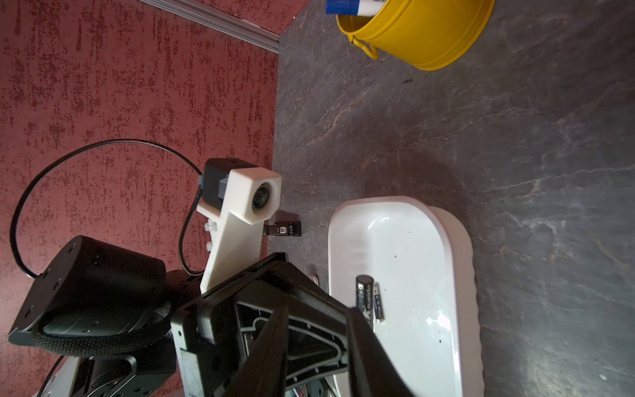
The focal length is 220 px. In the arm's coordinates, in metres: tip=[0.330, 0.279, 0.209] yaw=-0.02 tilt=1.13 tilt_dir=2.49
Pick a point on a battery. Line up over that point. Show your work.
Battery: pixel (364, 282)
Where the gripper would land: (508, 270)
Error right in the picture: about -0.008 m
Error up in the picture: about 0.009 m (as if seen from straight overhead; perspective puts the point's pixel below the landing spot)
Picture right, in the arm's axes = (cos(yaw), sin(yaw)) = (cos(-0.02), sin(-0.02)) = (1.000, -0.020)
Picture up, in the arm's axes = (-sin(yaw), cos(yaw)) = (0.020, 1.000)
Move = error right * picture right + error up * picture up = -0.008 * (1.000, -0.020) + 0.009 * (0.020, 1.000) = (-0.008, 0.009) m
Goal = tip + move = (0.330, 0.279) + (-0.008, 0.009) = (0.322, 0.288) m
Distance to move = sqrt((-0.008)^2 + 0.009^2) = 0.012 m
Lined up already (within 0.02 m)? 0.012 < 0.02, so yes
